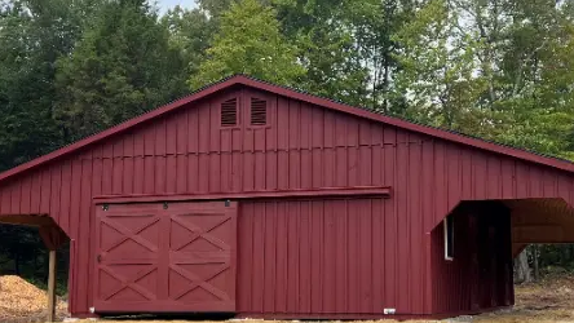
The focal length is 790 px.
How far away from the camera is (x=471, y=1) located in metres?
33.1

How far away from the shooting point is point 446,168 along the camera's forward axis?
43.6 ft

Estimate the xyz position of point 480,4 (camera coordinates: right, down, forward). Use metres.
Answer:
(8.04, -6.53, 32.67)

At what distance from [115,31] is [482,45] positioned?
646 inches

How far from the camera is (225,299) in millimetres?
14370

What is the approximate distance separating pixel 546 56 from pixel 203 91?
21.1m

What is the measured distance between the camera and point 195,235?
1473 cm

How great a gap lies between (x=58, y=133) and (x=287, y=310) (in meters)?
24.3

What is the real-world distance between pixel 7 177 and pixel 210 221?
4180mm

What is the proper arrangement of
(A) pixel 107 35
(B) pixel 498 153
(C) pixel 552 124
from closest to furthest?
(B) pixel 498 153 → (C) pixel 552 124 → (A) pixel 107 35

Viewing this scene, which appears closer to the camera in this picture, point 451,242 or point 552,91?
point 451,242

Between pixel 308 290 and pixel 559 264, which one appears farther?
pixel 559 264

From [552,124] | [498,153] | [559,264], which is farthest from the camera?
[559,264]

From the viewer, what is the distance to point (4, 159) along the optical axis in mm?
36179

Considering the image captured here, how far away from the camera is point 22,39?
40.4 metres

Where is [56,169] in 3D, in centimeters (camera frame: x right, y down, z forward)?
(-446, 17, 1573)

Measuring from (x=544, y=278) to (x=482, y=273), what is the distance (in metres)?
21.3

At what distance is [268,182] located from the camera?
1439 centimetres

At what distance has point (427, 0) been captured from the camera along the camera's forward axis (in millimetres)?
36253

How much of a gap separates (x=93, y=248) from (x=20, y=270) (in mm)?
25742

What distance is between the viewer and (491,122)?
1174 inches

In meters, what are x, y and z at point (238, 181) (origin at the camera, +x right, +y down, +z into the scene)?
(-0.87, 0.37, 14.57)

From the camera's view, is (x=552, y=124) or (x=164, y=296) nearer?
(x=164, y=296)
